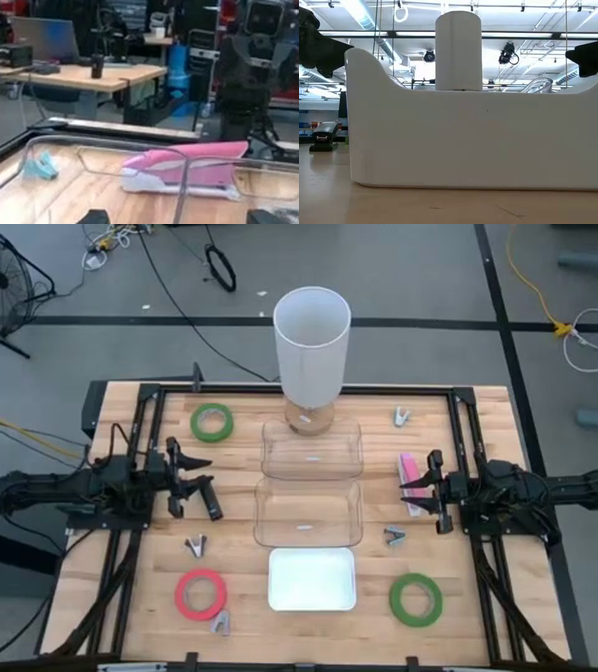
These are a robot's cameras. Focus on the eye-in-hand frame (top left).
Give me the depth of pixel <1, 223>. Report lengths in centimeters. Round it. The camera is 50 cm from pixel <1, 223>.
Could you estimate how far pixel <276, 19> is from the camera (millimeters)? Looks like 575 mm.
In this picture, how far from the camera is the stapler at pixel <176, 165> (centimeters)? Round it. I'd estimate 64 cm.
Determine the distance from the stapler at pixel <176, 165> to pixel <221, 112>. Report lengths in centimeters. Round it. Estimated: 15 cm.
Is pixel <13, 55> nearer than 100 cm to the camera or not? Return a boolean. False
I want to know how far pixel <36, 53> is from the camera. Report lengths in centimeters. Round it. The camera is 280 cm from pixel <36, 53>.
